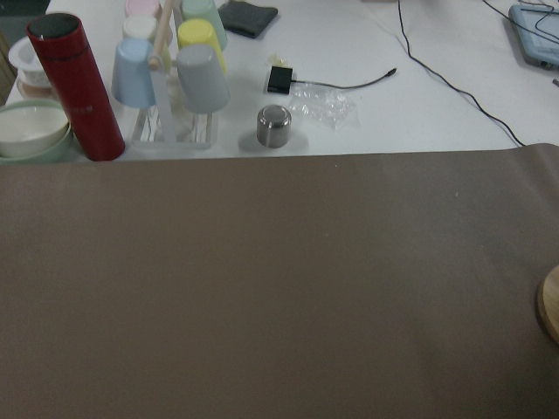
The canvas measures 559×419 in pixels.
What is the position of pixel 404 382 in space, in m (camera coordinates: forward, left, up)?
(0.392, -0.121, -0.165)

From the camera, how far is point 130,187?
1.655ft

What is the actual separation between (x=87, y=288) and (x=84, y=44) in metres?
0.292

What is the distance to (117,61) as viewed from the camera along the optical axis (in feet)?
1.826

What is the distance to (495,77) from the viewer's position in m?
0.846

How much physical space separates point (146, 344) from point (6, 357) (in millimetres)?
129

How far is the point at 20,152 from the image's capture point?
564 mm

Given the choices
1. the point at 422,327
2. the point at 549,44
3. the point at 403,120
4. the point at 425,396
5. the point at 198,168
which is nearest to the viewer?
the point at 425,396

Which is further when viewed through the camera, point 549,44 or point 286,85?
point 549,44

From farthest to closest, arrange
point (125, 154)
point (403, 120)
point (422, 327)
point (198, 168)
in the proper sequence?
point (403, 120), point (125, 154), point (198, 168), point (422, 327)

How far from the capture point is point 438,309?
0.437 metres

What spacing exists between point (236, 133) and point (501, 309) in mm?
475

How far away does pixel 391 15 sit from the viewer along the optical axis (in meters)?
0.964

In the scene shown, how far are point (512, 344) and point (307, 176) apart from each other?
29.8 centimetres

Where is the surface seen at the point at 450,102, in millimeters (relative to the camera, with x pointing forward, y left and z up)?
(788, -330, 212)

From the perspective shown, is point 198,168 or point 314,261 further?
point 198,168

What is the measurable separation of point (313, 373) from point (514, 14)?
989 millimetres

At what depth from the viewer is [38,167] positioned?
1.685 feet

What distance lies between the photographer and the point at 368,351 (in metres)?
0.407

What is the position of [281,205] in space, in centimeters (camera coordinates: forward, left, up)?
(50.3, -0.2, 0.8)

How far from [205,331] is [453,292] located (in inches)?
10.71

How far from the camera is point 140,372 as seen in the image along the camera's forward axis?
381mm

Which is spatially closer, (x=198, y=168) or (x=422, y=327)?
(x=422, y=327)
